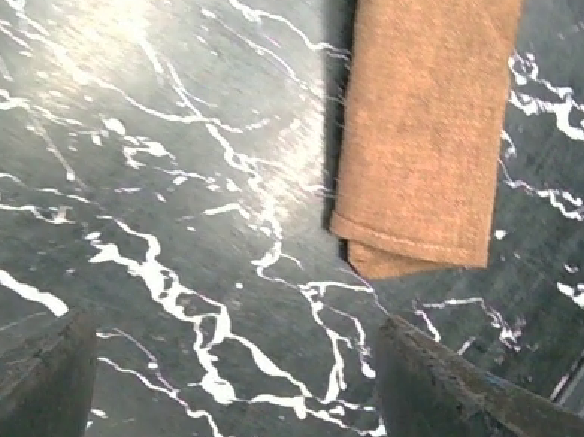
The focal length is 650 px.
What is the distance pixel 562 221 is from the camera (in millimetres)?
384

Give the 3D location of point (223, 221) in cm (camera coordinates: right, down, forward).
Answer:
(-3.5, 0.2, 32.7)

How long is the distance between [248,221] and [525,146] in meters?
0.160

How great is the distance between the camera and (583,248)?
0.391 meters

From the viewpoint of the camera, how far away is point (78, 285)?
0.312 m

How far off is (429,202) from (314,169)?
0.196 ft

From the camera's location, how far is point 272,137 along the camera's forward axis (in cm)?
32.8

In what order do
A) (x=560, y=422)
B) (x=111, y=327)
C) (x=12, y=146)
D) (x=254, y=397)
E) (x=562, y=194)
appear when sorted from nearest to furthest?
1. (x=560, y=422)
2. (x=12, y=146)
3. (x=111, y=327)
4. (x=254, y=397)
5. (x=562, y=194)

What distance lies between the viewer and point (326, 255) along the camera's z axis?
0.346 metres

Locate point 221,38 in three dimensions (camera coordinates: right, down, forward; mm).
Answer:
(-34, -87, 313)

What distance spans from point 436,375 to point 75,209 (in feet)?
0.790

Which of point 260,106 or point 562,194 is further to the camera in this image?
point 562,194

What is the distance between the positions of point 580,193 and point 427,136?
0.122m

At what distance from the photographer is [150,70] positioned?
306mm

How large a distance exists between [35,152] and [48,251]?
48mm

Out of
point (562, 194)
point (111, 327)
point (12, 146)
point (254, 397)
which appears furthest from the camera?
point (562, 194)

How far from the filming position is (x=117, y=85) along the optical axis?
11.92 inches

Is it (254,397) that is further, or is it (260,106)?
(254,397)

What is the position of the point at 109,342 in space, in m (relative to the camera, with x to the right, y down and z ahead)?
(-0.093, 0.063, 0.321)

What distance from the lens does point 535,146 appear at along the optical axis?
1.216 ft

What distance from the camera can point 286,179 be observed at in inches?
13.11

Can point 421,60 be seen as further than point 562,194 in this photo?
No

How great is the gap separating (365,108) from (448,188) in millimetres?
58
